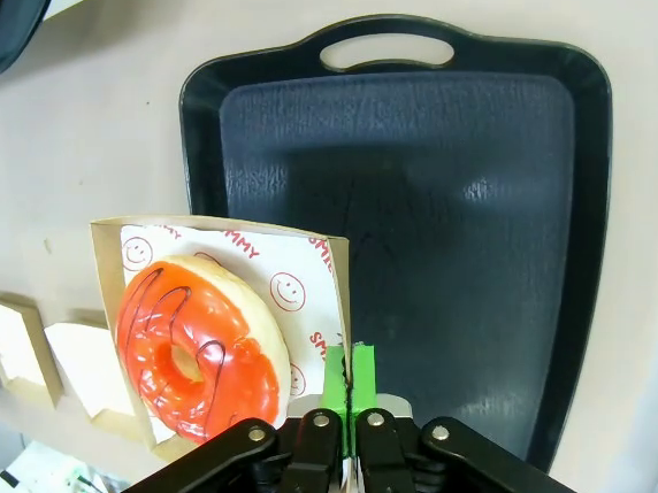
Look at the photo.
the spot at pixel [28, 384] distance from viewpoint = 466 millimetres.
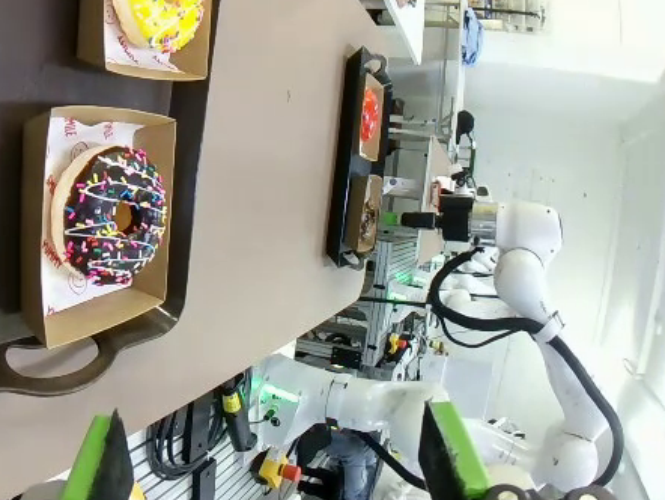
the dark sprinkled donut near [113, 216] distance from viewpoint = 330 millimetres.
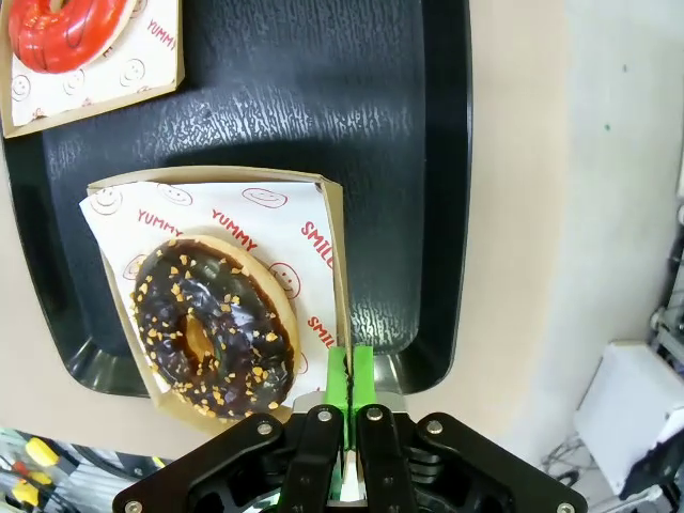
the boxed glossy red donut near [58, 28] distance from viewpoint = 139 millimetres.
